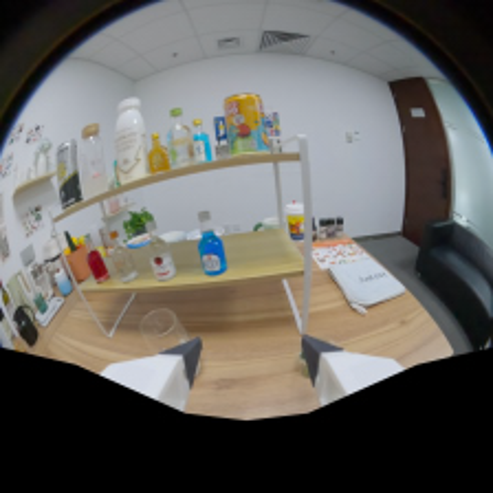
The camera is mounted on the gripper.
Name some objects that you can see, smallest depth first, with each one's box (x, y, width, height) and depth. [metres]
1. yellow beverage can: [224, 92, 45, 64], 0.202 m
2. white plastic bottle: [114, 97, 36, 88], 0.209 m
3. clear glass bottle: [167, 108, 29, 61], 0.219 m
4. clear glass cup: [139, 308, 50, 49], 0.279 m
5. blue liquid bottle: [198, 211, 29, 64], 0.283 m
6. clear glass bottle: [110, 231, 29, 51], 0.291 m
7. clear glass bottle: [145, 222, 31, 60], 0.292 m
8. small red bottle: [86, 235, 24, 49], 0.304 m
9. blue liquid bottle: [194, 119, 17, 44], 0.317 m
10. small amber bottle: [150, 132, 19, 42], 0.326 m
11. two-tier wooden shelf rack: [51, 134, 262, 203], 0.351 m
12. white drawstring bag: [328, 258, 77, 57], 0.432 m
13. green potted plant: [123, 207, 31, 33], 1.365 m

